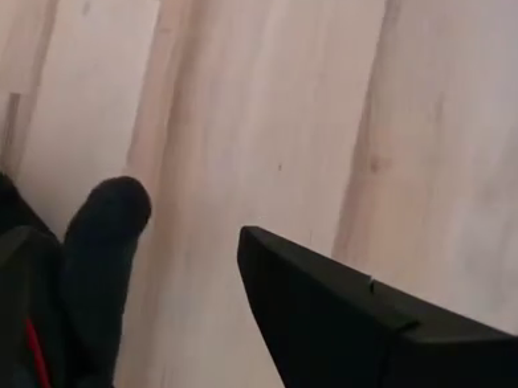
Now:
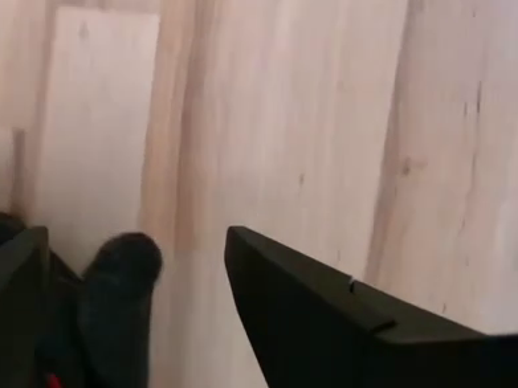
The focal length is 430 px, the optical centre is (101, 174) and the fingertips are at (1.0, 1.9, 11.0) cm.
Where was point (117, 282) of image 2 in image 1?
[106, 221]
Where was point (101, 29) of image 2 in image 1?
[104, 7]
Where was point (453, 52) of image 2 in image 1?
[421, 64]
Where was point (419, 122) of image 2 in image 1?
[388, 124]
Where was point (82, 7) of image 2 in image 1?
out of view
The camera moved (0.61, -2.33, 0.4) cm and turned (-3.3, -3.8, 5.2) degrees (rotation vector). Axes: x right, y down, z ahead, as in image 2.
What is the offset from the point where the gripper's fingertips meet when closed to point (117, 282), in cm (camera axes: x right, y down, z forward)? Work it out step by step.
In image 1: (106, 221)
Lens distortion: small
Without the rotation = (106, 221) rotated by (3.3, 3.8, -5.2) degrees = (138, 194)
Shift in y = 194 - 282 = -88 px
Pixels from centre = 194 - 174 = 20 px
Depth = (focal length * move down - pixels from centre * move ahead) / shift = (430 * (-2.33) - 20 * 0.4) / (-88) = (-1001.9 - 8) / (-88) = -1009.9 / (-88) = 11.5 cm
Right of the camera = (x - centre x) * depth / focal length = (117 - 101) * 11.5 / 430 = 0.4 cm
Down from the camera = (y - centre y) * depth / focal length = (282 - 174) * 11.5 / 430 = 2.9 cm
From the fingertips = (right, down, depth) - fingertips = (0.4, 2.9, 11.5) - (1.0, 1.9, 11.0) = (-0.6, 1.0, 0.5) cm
Would closing now pinch that exact spot? maybe
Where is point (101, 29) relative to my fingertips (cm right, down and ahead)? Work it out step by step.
In image 1: (104, 7)
Lens distortion: small
Without the rotation = (104, 7) rotated by (3.3, 3.8, -5.2) degrees = (116, -23)
Shift in y = -23 - 29 = -52 px
Pixels from centre = -23 - 174 = -197 px
Depth = (focal length * move down - pixels from centre * move ahead) / shift = (430 * (-2.33) - (-197) * 0.4) / (-52) = (-1001.9 - (-78.8)) / (-52) = -923.1 / (-52) = 17.8 cm
Right of the camera = (x - centre x) * depth / focal length = (101 - 101) * 17.8 / 430 = 0.0 cm
Down from the camera = (y - centre y) * depth / focal length = (29 - 174) * 17.8 / 430 = -6.0 cm
From the fingertips = (right, down, depth) - fingertips = (0.0, -6.0, 17.8) - (1.0, 1.9, 11.0) = (-1.0, -7.9, 6.8) cm
Would closing now pinch that exact spot? no
